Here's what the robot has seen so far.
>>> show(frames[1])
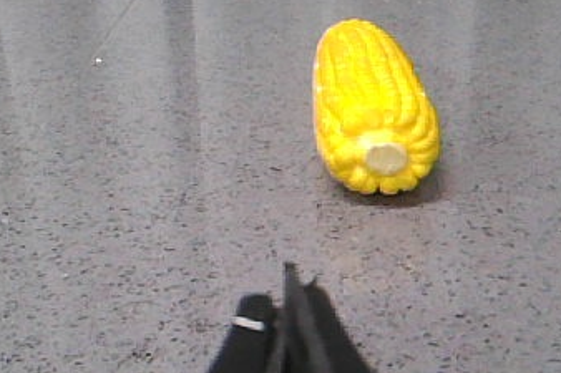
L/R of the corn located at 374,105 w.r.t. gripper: Right
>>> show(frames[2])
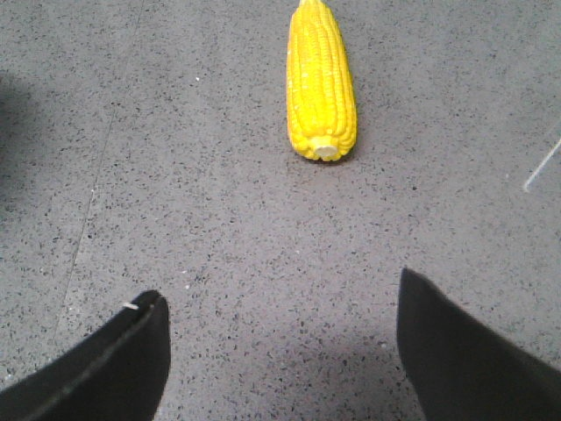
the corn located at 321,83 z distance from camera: 31.8 cm
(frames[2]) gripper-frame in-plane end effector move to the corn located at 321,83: 2.8 cm to the right and 4.0 cm up
